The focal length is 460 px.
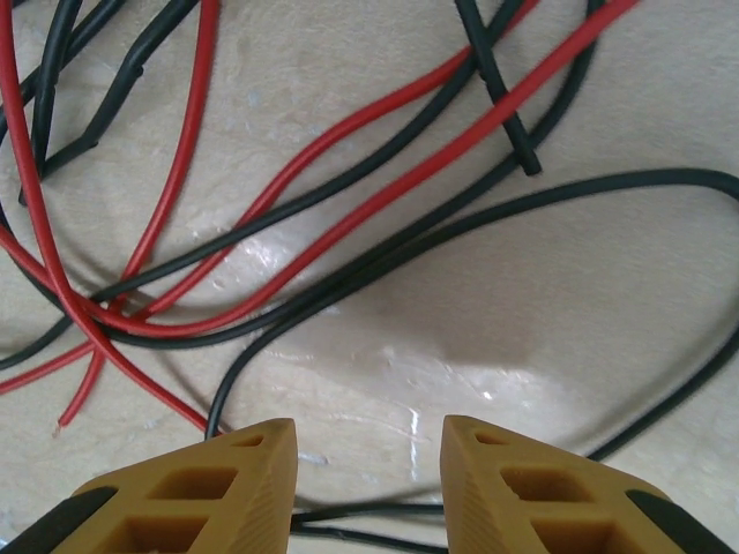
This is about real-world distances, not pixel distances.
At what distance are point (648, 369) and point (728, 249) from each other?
0.031 meters

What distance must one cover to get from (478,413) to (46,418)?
13.3 cm

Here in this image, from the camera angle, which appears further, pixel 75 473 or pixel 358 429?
pixel 75 473

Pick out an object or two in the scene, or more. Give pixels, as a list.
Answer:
- black strand [671, 176]

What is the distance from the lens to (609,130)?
0.088 meters

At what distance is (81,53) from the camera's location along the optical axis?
10.1cm

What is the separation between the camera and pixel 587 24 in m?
0.081

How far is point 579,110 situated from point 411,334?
6.0 cm

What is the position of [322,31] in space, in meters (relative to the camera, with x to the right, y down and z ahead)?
(-0.009, -0.049, 0.091)

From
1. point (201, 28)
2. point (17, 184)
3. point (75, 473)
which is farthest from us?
point (75, 473)

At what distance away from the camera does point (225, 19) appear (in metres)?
0.094

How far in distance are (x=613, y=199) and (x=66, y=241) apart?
13.3cm

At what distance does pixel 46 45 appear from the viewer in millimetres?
96

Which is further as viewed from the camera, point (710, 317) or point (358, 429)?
point (358, 429)

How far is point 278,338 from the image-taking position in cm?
11.8

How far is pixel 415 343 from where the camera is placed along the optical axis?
0.365 feet

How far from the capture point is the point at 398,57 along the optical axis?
0.297ft

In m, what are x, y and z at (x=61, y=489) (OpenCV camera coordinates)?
(-0.103, 0.073, 0.153)
